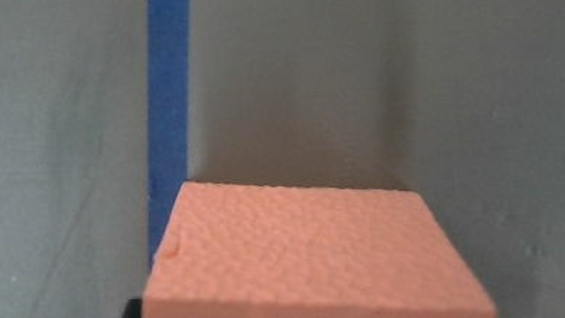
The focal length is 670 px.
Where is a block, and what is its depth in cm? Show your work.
Pixel: (307, 310)
Opposite edges: (143, 307), (493, 307)
Size in the image = 493 - 143 = 350 px
Real size ≈ 5.7 cm
Distance = focal length * real size / size in the image = 670 * 5.7 / 350 = 10.9 cm
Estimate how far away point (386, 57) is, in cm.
16.3
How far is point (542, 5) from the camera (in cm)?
16.0
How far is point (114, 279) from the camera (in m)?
0.175
